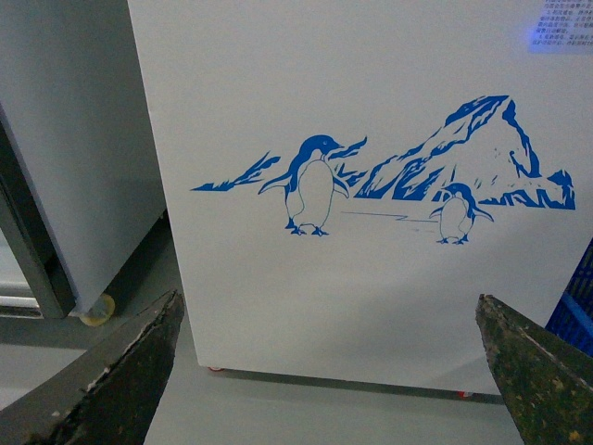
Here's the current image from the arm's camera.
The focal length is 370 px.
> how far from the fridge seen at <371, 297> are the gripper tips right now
The gap is 41.4 cm.
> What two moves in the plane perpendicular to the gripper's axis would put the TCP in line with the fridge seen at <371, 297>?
Move the gripper 9.3 cm to the right and 26.1 cm down.
